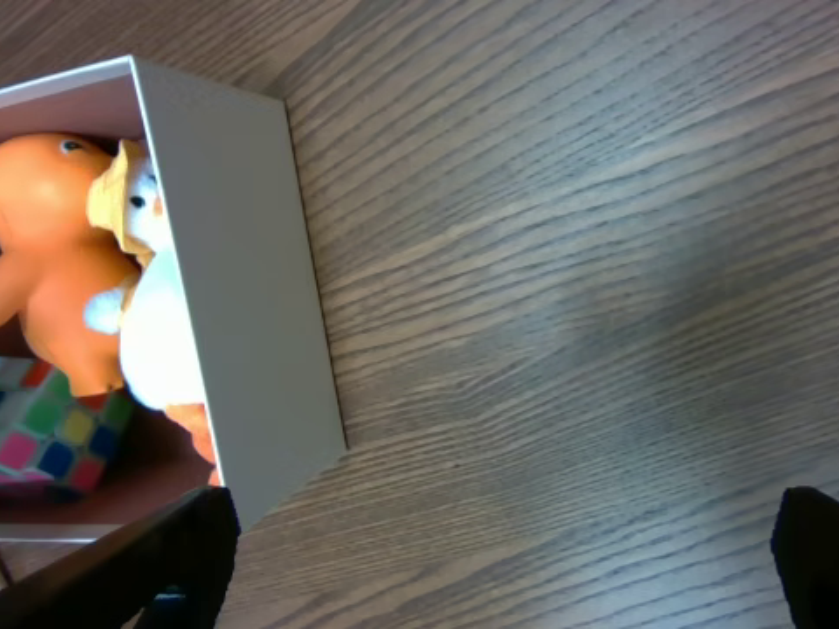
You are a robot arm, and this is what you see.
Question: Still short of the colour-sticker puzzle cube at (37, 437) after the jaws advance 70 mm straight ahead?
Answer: Yes

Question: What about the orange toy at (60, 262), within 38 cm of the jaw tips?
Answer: Yes

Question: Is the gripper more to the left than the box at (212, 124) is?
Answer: No

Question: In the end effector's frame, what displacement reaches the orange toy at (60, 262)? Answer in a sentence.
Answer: In the tool frame, the offset from the fingertips to the orange toy at (60, 262) is 21.5 cm left, 2.1 cm down and 18.7 cm forward.

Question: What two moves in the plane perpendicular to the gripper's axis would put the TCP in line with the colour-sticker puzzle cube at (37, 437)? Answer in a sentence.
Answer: Aligning the claw with the colour-sticker puzzle cube at (37, 437) in the gripper's frame takes 23.2 cm left and 10.4 cm down.

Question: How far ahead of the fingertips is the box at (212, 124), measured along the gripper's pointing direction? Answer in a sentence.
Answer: Only counting the approach direction, the box at (212, 124) is forward of the fingertip plane by 17.2 cm.

